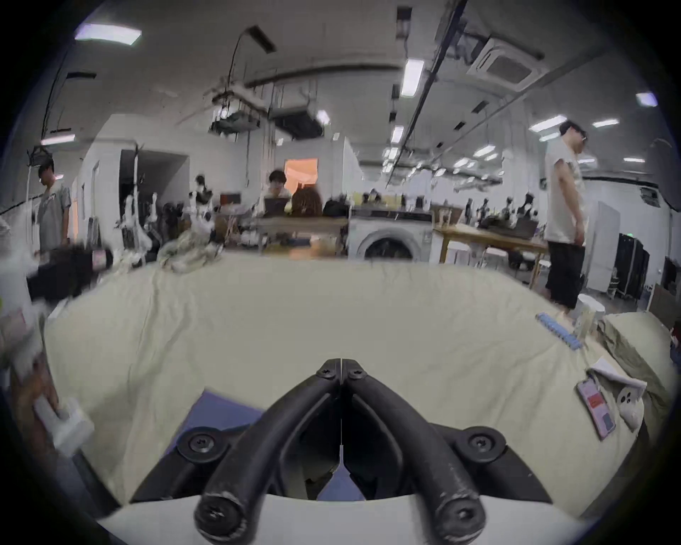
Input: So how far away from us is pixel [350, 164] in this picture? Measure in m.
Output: Around 6.411m.
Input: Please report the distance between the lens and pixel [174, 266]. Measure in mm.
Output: It's about 709mm away.
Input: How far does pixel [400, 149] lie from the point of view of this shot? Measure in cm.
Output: Estimated at 680.3cm.
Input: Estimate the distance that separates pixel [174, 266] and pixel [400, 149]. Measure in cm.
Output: It comes to 839.7cm.
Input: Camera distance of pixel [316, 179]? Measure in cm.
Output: Depth: 588.8cm.
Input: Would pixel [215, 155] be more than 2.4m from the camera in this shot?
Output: yes
